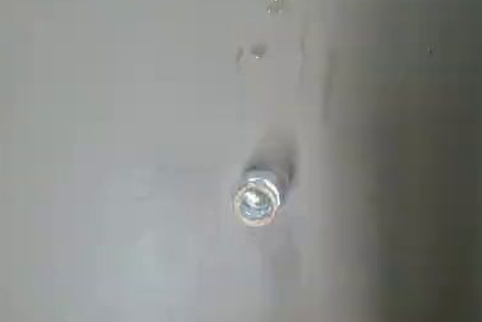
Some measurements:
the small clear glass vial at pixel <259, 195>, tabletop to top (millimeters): 29
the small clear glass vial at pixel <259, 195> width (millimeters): 57
